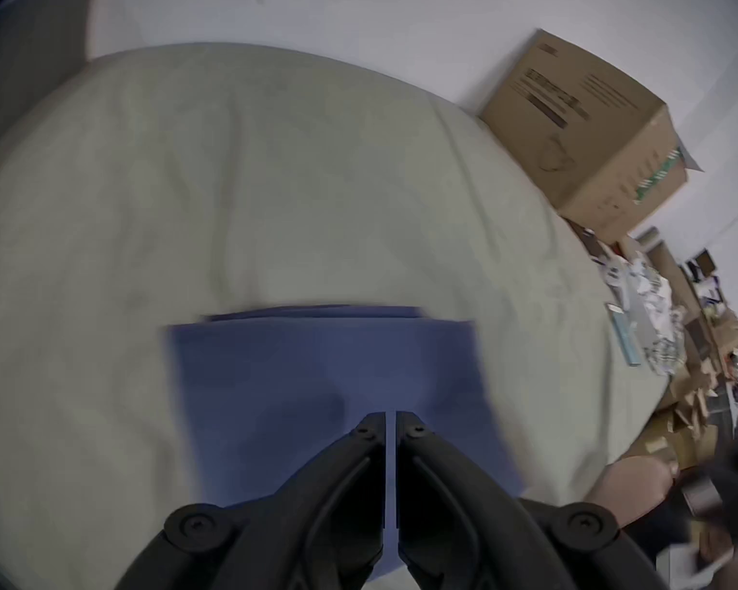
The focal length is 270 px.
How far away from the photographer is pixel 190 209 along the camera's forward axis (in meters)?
0.210

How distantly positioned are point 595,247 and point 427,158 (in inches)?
27.26

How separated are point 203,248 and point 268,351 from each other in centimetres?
10.5

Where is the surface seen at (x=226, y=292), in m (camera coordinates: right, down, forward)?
(-0.106, -0.002, 0.188)

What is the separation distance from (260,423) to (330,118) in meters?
0.436

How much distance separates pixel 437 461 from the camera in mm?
68

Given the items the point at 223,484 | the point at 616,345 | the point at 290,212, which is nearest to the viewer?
the point at 223,484

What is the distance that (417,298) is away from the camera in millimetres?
255

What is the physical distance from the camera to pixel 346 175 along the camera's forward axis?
1.035 feet

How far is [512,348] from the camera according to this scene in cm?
27.2

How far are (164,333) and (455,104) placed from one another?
1.181m

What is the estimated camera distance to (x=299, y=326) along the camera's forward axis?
183 millimetres

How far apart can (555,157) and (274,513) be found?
965mm

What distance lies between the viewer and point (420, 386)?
0.196 meters

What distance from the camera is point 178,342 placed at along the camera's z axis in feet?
0.509

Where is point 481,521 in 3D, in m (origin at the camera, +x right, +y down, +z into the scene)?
(0.024, 0.051, 0.044)

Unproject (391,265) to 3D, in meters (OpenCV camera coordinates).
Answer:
(0.022, -0.029, 0.265)

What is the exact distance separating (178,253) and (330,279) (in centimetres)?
12.9

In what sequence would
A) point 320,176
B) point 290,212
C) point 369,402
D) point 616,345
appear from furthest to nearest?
point 616,345
point 320,176
point 290,212
point 369,402

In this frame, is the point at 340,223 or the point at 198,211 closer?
the point at 198,211

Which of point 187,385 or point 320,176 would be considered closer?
point 187,385

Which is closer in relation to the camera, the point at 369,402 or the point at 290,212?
the point at 369,402

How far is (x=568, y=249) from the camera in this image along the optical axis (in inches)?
20.68
